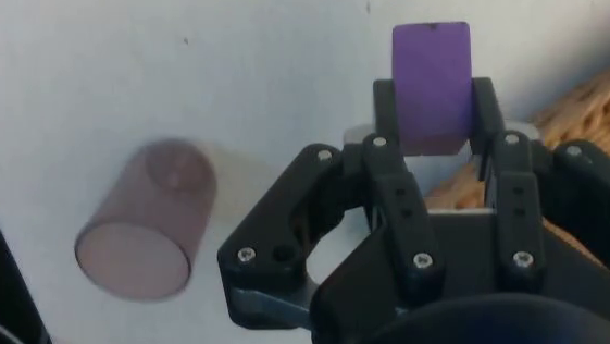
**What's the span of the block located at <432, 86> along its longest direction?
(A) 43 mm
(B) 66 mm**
A

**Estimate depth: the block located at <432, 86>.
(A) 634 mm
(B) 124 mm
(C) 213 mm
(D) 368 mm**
C

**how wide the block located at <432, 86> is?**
25 mm

